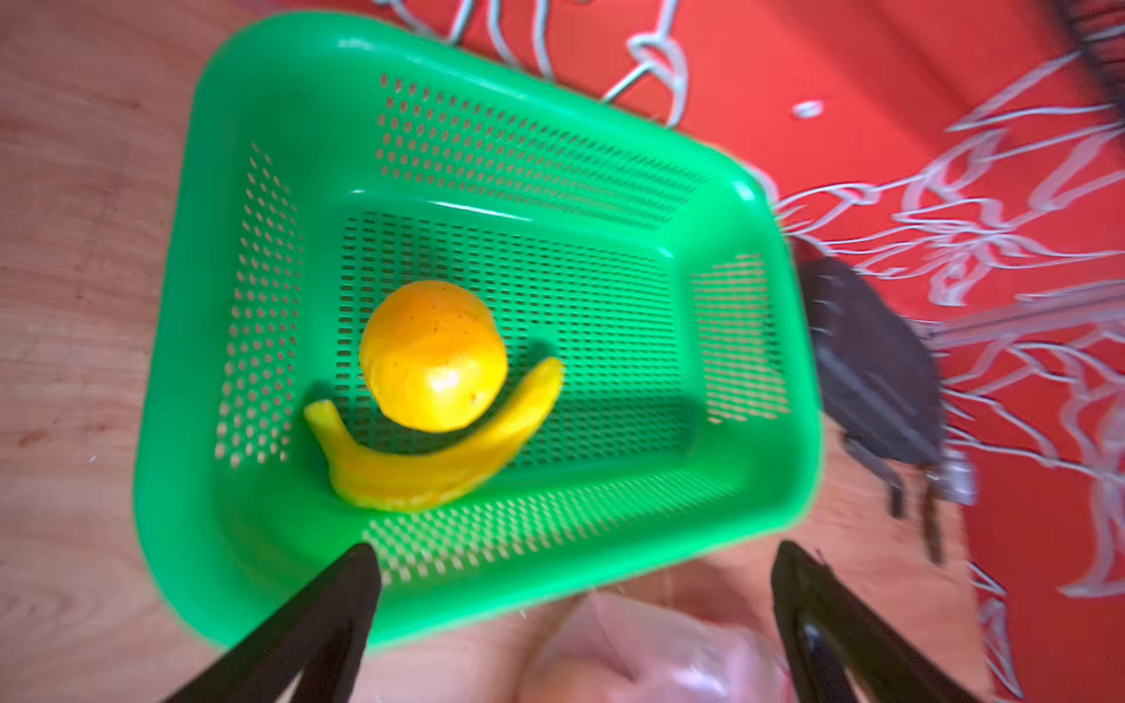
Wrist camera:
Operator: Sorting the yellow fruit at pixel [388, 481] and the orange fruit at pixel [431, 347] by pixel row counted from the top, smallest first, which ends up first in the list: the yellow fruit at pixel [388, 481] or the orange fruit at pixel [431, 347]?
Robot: the orange fruit
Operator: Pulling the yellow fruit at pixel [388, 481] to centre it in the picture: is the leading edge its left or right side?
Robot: right
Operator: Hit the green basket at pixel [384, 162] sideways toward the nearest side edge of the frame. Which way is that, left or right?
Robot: left
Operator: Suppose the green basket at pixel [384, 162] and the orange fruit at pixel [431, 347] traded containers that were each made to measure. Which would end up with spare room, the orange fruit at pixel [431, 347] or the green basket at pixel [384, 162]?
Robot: the orange fruit
